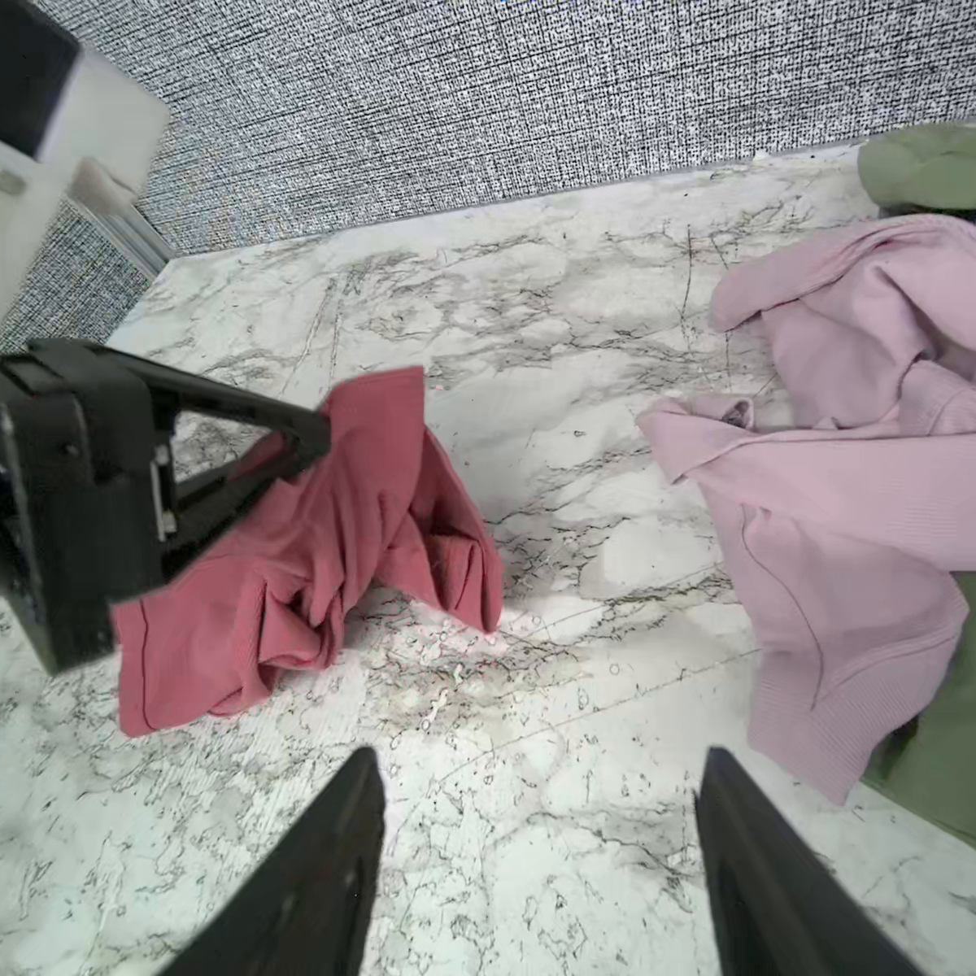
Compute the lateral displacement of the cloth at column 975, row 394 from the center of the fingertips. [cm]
right: 17.2

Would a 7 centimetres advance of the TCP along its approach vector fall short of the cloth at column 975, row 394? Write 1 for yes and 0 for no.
1

